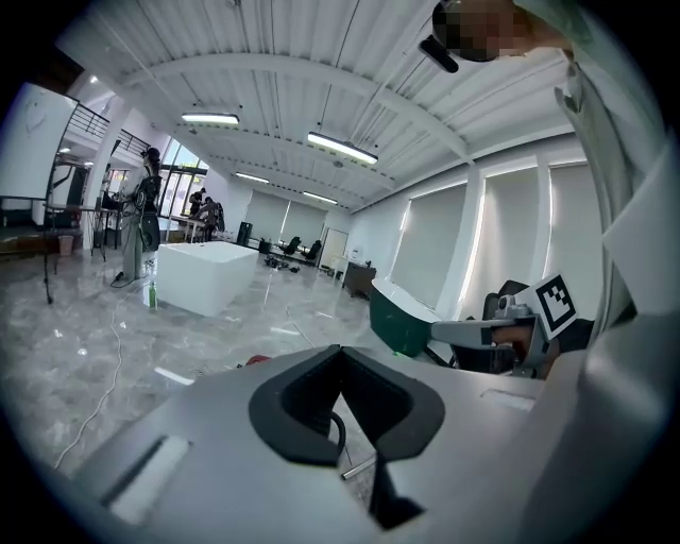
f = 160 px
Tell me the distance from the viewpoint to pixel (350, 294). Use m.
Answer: 3.845
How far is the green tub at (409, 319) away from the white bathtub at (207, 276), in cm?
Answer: 208.3
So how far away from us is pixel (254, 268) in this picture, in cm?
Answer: 253.3
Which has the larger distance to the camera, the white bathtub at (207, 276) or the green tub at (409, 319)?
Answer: green tub
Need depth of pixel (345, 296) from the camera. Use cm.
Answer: 356.6
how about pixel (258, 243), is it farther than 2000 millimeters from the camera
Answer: yes
